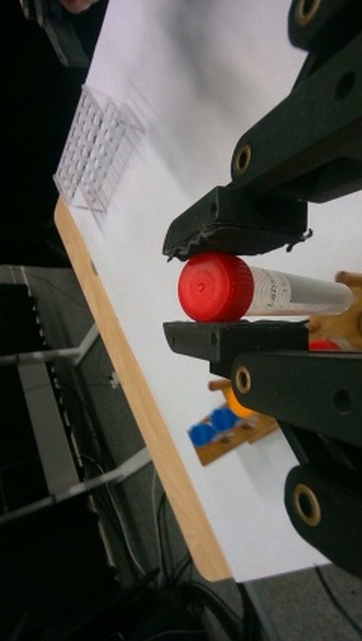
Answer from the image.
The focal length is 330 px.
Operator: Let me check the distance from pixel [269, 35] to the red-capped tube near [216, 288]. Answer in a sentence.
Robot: Pixel [269, 35] and the red-capped tube near [216, 288] are 0.370 meters apart.
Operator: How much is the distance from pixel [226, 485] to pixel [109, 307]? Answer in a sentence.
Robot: Taking depth into account, pixel [226, 485] and pixel [109, 307] are 0.369 meters apart.
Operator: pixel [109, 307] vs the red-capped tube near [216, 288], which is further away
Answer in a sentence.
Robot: Ranking pixel [109, 307] and the red-capped tube near [216, 288] by depth, the farther comes out as pixel [109, 307].
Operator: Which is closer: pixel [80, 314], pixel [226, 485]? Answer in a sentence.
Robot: Pixel [80, 314] and pixel [226, 485] differ in depth, and the closer of them is pixel [226, 485].
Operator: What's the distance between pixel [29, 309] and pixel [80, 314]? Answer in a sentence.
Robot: Measured point to point, pixel [29, 309] and pixel [80, 314] are 0.752 meters apart.
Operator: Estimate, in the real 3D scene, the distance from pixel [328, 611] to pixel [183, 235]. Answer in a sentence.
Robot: The vector from pixel [328, 611] to pixel [183, 235] has a length of 1.313 meters.
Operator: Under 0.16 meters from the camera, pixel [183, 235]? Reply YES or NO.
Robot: YES
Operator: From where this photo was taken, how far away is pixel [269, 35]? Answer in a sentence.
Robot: Measured from the camera, pixel [269, 35] is 0.324 meters away.
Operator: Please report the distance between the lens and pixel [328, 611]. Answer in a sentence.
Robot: The distance from the camera to pixel [328, 611] is 0.962 meters.
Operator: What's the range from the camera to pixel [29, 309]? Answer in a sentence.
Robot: The depth of pixel [29, 309] is 2.552 meters.
